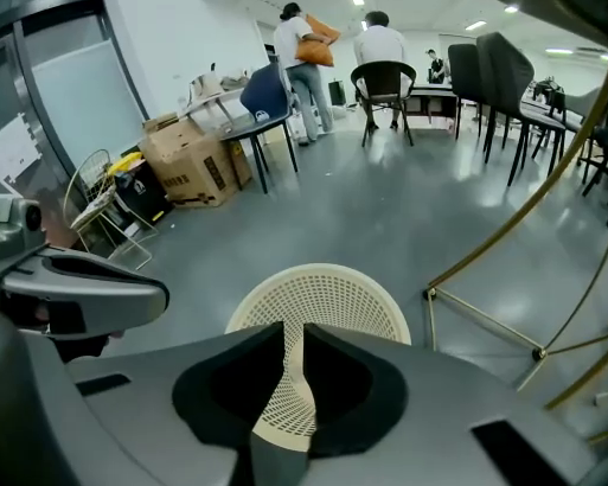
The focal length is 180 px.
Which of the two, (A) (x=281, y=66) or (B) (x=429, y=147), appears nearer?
(A) (x=281, y=66)

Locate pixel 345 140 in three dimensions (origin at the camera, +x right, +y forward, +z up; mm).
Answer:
(464, 1753, 1109)

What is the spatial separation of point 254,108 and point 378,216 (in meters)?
1.242

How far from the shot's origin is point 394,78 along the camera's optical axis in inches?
38.18

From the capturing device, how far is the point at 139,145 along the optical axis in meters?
1.074

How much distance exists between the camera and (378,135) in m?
1.667

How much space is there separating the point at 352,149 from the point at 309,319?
1.577m

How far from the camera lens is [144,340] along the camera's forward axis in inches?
22.24

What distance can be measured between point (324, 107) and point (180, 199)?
1.986 m

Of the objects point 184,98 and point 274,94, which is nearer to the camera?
point 274,94

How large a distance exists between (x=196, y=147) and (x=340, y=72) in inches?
267.54

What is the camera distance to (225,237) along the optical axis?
955mm

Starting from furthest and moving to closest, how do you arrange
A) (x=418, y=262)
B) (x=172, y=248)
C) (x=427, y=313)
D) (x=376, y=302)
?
(x=172, y=248) > (x=418, y=262) > (x=427, y=313) > (x=376, y=302)

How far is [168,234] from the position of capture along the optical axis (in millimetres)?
1153

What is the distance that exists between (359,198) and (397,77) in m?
1.080

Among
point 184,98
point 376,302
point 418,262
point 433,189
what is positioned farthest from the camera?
point 184,98

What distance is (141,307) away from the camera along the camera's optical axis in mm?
87

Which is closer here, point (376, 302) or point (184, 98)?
point (376, 302)

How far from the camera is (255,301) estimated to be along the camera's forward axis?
0.324 meters

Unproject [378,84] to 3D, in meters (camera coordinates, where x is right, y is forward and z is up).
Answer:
(0.608, 1.055, 1.225)

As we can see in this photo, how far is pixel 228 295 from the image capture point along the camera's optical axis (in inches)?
26.50

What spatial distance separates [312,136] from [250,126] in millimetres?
1093

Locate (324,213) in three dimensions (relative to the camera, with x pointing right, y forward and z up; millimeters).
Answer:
(104, 907, 149)
